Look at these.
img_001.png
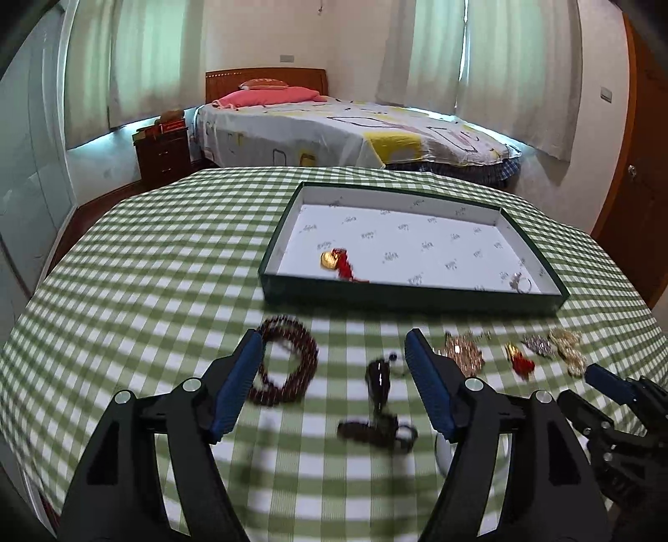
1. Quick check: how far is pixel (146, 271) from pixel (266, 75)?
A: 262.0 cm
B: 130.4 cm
A: 262.0 cm
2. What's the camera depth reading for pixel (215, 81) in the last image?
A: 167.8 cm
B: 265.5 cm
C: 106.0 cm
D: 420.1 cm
A: 167.8 cm
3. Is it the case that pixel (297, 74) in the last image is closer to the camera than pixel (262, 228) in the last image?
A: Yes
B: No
B: No
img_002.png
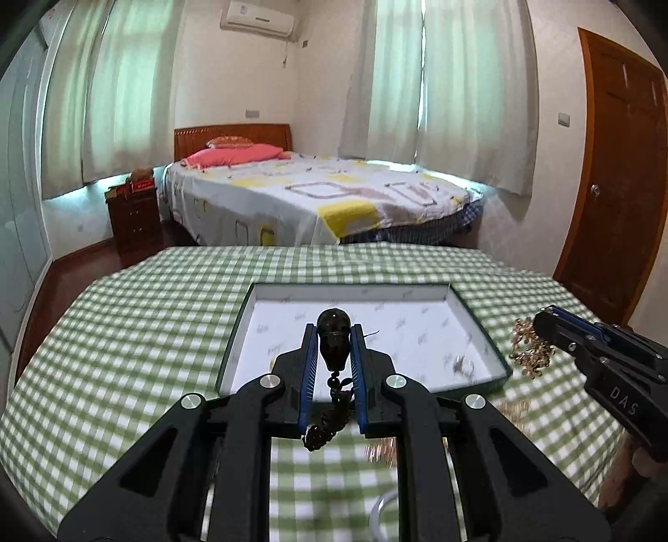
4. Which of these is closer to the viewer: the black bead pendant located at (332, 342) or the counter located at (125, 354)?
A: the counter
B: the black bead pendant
B: the black bead pendant
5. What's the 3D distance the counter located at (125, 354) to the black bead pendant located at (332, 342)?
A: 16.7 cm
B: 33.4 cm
B: 33.4 cm
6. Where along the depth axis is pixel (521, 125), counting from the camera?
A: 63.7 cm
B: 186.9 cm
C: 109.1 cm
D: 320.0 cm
C: 109.1 cm
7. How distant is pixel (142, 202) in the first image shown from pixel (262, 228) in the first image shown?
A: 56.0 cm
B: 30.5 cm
B: 30.5 cm
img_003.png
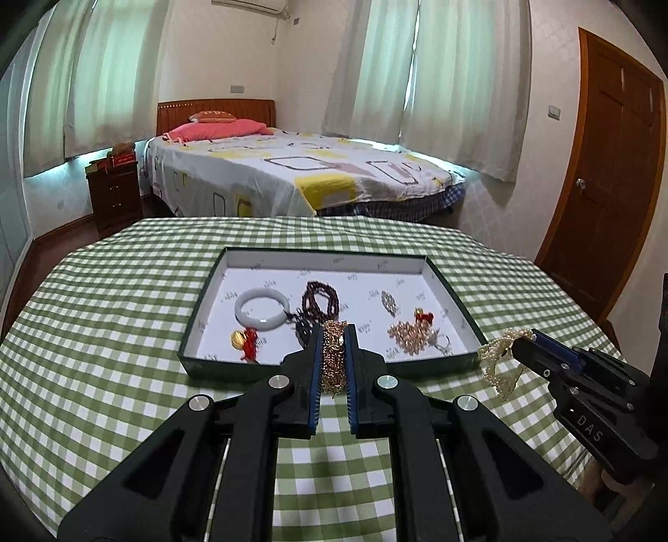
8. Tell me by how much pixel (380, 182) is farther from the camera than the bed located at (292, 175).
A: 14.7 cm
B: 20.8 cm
B: 20.8 cm
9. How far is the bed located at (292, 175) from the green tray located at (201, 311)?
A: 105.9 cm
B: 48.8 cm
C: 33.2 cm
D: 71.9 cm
B: 48.8 cm
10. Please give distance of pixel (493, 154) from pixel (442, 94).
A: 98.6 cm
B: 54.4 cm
B: 54.4 cm
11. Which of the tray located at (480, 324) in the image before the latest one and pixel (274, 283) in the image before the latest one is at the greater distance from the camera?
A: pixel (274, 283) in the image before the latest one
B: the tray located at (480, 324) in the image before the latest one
A: pixel (274, 283) in the image before the latest one
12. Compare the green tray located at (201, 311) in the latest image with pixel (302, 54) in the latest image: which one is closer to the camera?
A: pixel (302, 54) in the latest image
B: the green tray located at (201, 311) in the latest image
B: the green tray located at (201, 311) in the latest image
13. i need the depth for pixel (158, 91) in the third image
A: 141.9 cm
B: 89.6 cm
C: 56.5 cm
A: 141.9 cm
